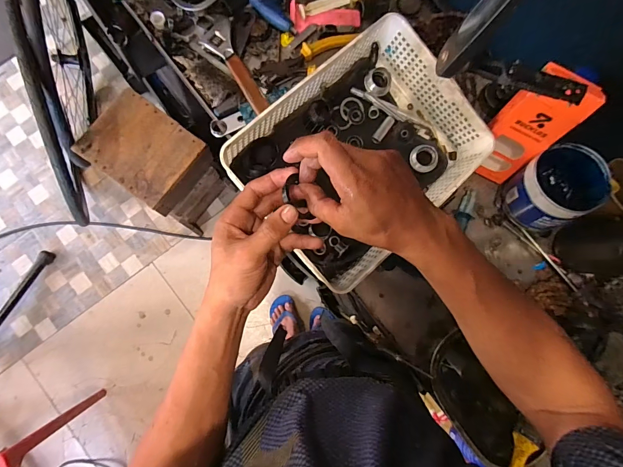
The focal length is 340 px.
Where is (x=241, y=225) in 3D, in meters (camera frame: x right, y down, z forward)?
(-0.072, -0.008, 0.351)

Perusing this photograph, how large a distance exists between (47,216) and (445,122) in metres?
1.487

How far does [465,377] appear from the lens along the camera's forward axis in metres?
0.536

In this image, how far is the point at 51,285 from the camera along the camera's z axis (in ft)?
4.336

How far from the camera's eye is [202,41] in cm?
56.2

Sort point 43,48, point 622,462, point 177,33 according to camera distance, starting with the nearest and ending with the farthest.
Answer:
1. point 622,462
2. point 177,33
3. point 43,48

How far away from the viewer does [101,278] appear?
4.429 ft

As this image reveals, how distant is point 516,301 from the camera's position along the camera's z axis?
323mm

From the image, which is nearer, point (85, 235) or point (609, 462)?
point (609, 462)

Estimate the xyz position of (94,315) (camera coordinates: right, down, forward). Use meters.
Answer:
(-0.846, 0.321, 1.324)

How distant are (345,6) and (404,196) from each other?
46.3 centimetres

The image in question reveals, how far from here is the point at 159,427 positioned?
1.102ft

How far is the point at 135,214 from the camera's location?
139.3 cm

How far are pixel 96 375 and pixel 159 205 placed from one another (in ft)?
2.579

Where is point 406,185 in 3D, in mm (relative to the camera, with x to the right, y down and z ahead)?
(85, -42, 308)

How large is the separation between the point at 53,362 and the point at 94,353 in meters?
0.155

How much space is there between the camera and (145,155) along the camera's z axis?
101.5cm

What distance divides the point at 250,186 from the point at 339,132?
0.239 meters

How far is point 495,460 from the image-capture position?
0.508 m

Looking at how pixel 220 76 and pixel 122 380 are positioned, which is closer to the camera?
pixel 220 76

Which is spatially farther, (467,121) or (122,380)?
(122,380)

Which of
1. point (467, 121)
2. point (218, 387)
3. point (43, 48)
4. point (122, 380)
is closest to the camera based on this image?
point (218, 387)

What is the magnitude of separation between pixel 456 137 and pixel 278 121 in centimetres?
28.6
